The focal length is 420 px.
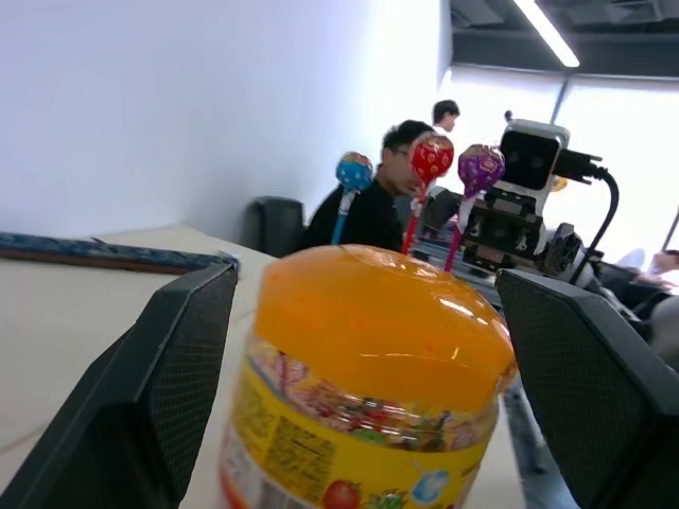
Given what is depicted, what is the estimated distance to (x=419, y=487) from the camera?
17.0 centimetres

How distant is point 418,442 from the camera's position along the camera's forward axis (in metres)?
0.165

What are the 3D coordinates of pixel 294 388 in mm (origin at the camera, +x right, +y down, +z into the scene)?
(-18, 55, 174)

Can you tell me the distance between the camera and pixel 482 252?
33.4 centimetres

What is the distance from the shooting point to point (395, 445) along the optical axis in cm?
16.5

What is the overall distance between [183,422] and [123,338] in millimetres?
17

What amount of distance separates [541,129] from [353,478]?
27.0cm

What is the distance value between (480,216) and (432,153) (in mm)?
77

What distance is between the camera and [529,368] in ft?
0.282

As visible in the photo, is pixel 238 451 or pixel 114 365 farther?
pixel 238 451

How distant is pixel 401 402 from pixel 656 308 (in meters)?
0.429

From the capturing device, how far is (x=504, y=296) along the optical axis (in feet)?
0.333

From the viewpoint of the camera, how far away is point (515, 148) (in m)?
0.313

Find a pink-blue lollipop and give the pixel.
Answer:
[352, 171]

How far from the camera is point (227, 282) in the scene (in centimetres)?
9.5

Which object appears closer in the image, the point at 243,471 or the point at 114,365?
the point at 114,365

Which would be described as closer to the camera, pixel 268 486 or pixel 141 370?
pixel 141 370

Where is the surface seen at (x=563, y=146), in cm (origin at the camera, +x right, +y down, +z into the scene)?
(16.7, -8.3, 30.9)
